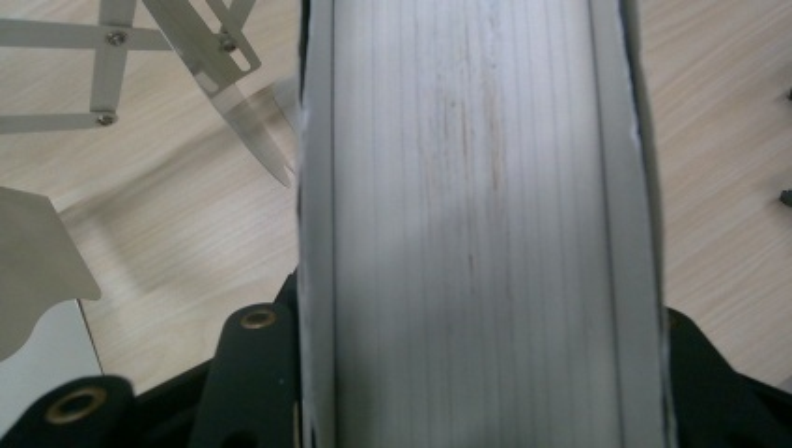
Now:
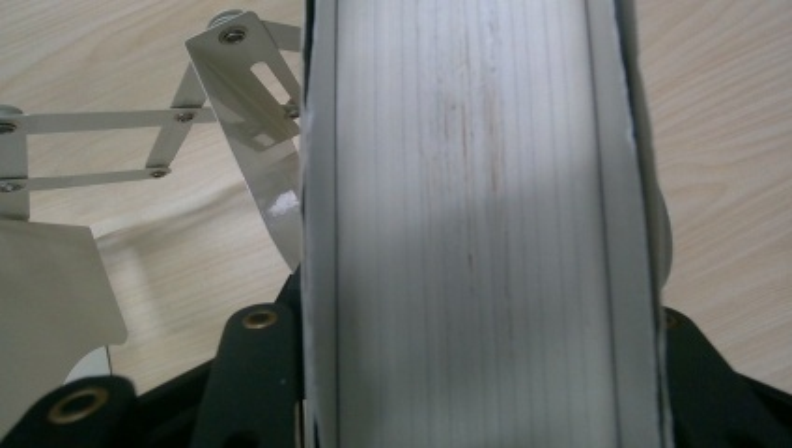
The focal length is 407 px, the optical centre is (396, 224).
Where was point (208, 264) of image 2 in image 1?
[173, 219]
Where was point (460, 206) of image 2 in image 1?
moved
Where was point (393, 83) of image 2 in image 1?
moved
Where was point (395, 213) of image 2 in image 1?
moved
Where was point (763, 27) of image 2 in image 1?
out of view
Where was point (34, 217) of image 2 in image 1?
out of view
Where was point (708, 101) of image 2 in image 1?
out of view
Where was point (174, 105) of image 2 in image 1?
[102, 21]
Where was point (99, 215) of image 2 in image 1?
[58, 190]
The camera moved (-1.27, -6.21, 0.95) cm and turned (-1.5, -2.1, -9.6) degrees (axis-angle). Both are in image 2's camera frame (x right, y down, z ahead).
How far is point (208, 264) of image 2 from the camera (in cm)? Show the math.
Match in image 1: (173, 219)
Lens distortion: small
Corrected for the turn = (173, 219) rotated by (1.5, 2.1, 9.6) degrees = (196, 173)
Shift in y = 173 − 264 = -91 px
Pixels from centre = 173 − 224 = -51 px
Depth = (focal length × move down − pixels from centre × move ahead) ÷ shift = (407 × (-6.21) − (-51) × 0.95) ÷ (-91) = (-2527.47 − (-48.45)) ÷ (-91) = -2479.02 ÷ (-91) = 27.2 cm
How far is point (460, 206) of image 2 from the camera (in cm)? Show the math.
Match in image 1: it moved, so can't triangulate
Estimated depth ≈ 6.4 cm
